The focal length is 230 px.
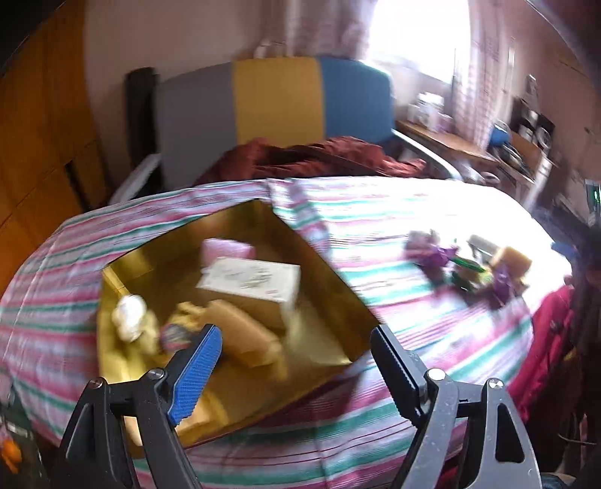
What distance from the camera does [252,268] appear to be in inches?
9.88

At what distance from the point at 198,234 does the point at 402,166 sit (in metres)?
0.658

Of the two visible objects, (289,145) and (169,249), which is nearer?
(169,249)

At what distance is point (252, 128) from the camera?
0.867 meters

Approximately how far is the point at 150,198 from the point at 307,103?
76.0 cm

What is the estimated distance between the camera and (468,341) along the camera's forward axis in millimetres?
227

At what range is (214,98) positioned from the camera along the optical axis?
2.514ft

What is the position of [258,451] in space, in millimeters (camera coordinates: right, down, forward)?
(-35, 175, 161)

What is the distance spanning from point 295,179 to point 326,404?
1.547ft

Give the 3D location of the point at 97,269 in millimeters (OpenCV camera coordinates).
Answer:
(-391, 14, 331)

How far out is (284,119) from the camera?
86.5cm

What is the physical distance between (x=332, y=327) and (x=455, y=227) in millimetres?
369

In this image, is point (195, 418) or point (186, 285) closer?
point (195, 418)

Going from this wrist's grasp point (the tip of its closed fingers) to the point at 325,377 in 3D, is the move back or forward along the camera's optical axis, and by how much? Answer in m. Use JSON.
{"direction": "forward", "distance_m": 0.087}

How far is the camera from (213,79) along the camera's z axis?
72.2 centimetres

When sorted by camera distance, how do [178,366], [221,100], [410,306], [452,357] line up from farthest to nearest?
[221,100] → [410,306] → [452,357] → [178,366]

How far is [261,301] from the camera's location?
0.222 meters

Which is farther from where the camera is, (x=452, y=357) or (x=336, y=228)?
(x=336, y=228)

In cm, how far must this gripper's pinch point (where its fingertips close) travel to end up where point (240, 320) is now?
8.0

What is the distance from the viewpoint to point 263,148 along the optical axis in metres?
0.625

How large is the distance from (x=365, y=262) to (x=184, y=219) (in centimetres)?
34.5

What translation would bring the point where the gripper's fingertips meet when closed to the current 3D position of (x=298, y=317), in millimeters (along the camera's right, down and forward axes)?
(4, 30, 139)

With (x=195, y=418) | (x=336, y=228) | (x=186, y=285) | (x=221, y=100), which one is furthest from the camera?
(x=221, y=100)

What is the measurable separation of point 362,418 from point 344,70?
1.209 meters

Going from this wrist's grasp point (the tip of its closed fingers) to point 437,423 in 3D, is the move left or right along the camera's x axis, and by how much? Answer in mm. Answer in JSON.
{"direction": "right", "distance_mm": 42}

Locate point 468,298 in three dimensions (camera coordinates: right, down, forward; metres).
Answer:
(0.264, 0.054, 0.278)

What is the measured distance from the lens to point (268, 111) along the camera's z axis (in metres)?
0.838
